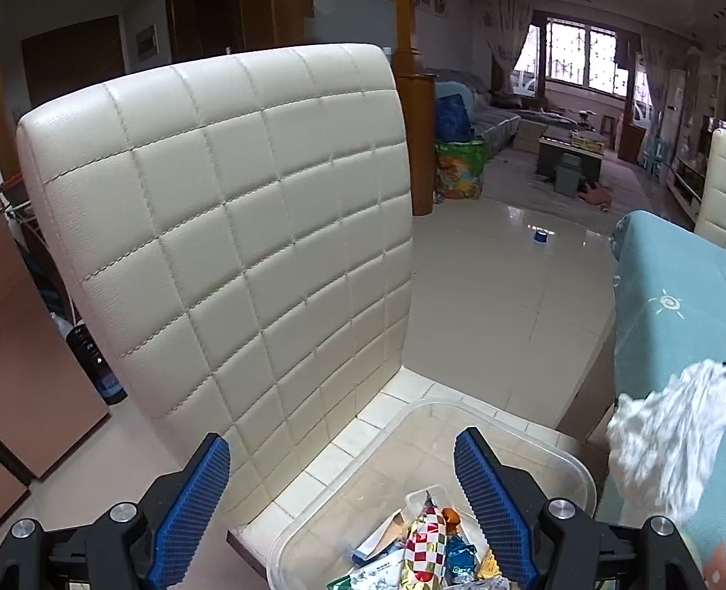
more remote of pixel [563, 94] and the cream quilted chair at [250, 238] - pixel [563, 94]
pixel [334, 387]/pixel [202, 294] closer to camera - pixel [202, 294]
depth reading for pixel [60, 250] - 18.1 cm
pixel [551, 250] depth value - 195.9 cm
proximity winner pixel [465, 129] vs pixel [408, 468] - pixel [408, 468]
Euclidean the cream quilted chair at [250, 238]–pixel [60, 250] - 15.7 cm
